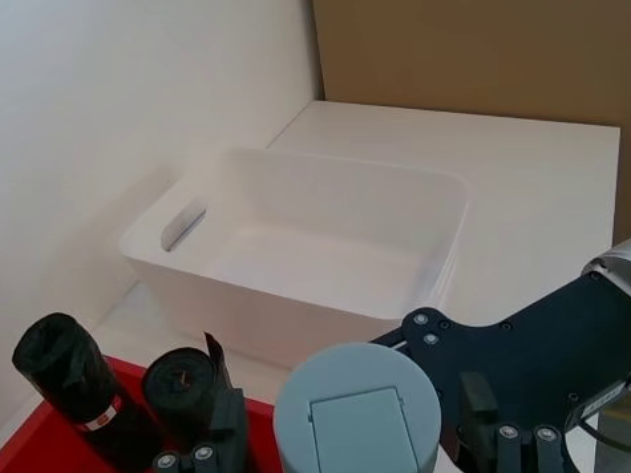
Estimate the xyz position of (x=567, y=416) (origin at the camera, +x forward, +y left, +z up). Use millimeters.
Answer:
(179, -87, -62)

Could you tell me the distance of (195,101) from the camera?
2.216 feet

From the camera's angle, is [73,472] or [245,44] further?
[245,44]

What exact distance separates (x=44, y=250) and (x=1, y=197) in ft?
0.225

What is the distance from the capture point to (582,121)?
0.765 m

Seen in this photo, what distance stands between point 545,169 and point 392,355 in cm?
61.1

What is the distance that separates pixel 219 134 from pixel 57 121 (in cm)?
26.1

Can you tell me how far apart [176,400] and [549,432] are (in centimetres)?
21.0

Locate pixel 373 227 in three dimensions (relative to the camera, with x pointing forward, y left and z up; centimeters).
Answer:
(58.5, -6.6, 1.0)

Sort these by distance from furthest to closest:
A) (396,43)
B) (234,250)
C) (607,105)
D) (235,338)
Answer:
(396,43)
(607,105)
(234,250)
(235,338)

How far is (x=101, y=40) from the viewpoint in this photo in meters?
0.526

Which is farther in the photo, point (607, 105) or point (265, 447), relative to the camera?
point (607, 105)

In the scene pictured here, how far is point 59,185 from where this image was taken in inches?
20.15

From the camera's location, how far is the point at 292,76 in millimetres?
895

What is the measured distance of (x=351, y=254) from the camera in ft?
1.983

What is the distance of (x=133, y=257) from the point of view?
0.478 metres

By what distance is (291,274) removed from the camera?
0.601 m

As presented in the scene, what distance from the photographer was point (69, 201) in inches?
20.71

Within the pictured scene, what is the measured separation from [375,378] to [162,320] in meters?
0.456

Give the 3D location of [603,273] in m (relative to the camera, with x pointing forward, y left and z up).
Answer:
(0.222, -0.125, -0.016)

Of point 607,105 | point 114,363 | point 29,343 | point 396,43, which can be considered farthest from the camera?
point 396,43

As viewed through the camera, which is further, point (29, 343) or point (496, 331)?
point (29, 343)

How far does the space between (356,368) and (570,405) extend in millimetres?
80
